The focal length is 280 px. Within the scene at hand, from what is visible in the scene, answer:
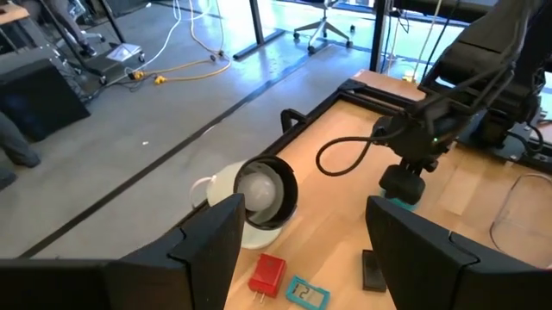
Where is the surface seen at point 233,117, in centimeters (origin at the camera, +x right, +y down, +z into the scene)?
(-36.4, -32.4, 224.6)

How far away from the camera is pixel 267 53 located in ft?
9.791

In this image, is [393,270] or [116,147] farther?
[116,147]

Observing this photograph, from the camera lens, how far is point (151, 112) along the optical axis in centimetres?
242.2

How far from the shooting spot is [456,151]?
2.016 feet

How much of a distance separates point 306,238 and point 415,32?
3000 mm

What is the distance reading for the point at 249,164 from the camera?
0.415m

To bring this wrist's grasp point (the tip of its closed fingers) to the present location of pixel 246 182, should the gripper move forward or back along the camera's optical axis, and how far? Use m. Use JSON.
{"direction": "forward", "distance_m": 0.311}

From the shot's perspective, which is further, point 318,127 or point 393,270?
point 318,127

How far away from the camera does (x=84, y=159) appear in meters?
2.074

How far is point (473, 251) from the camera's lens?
0.207 feet

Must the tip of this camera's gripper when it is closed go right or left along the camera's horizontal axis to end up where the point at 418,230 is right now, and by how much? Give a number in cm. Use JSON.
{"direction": "right", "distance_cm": 2.8}

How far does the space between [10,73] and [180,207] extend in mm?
1754

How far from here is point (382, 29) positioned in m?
2.101

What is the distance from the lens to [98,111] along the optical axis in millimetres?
2528

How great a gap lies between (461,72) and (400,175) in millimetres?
160

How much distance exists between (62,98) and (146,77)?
2.626 feet

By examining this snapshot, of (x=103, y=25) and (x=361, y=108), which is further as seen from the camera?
(x=103, y=25)

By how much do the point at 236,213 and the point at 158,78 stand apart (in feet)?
10.067

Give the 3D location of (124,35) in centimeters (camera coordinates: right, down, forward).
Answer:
(-209.8, -166.6, 376.8)

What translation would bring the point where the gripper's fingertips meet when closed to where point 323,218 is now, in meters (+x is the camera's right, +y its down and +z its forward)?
(0.075, 0.097, 0.425)

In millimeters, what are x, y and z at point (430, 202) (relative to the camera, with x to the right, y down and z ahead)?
(291, 86, 532)

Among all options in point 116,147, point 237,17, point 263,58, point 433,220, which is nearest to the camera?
point 433,220

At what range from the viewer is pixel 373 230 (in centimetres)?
9.8

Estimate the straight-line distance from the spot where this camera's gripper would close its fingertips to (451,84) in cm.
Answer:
36.2

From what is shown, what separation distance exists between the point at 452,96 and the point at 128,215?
5.817 ft

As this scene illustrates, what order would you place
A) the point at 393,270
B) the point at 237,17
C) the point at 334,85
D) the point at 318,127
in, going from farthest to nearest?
the point at 237,17
the point at 334,85
the point at 318,127
the point at 393,270
